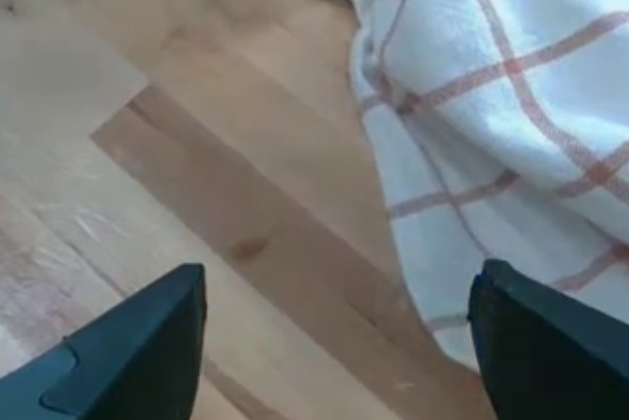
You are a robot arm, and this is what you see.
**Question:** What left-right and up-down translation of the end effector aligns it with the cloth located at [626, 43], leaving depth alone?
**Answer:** Move 11.4 cm to the right and 2.5 cm up to align with the cloth.

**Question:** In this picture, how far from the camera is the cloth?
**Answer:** 22.5 cm.

